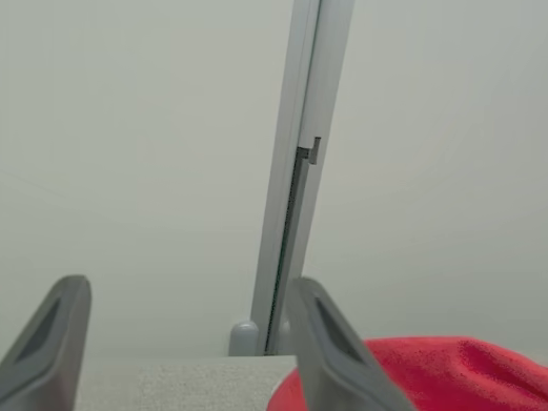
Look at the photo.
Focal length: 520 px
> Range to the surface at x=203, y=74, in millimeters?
603 millimeters.
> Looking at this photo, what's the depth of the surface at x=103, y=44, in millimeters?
562 millimeters.
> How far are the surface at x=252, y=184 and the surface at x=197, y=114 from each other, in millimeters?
113 millimeters.
